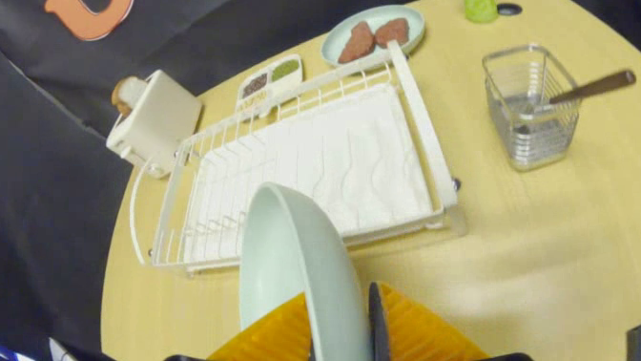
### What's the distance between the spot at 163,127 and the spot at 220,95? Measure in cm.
about 21.9 cm

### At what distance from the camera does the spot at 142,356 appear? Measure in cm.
about 39.5 cm

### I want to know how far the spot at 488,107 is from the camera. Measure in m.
about 0.291 m

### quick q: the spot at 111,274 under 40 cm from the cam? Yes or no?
no

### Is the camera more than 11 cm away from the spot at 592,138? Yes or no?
yes

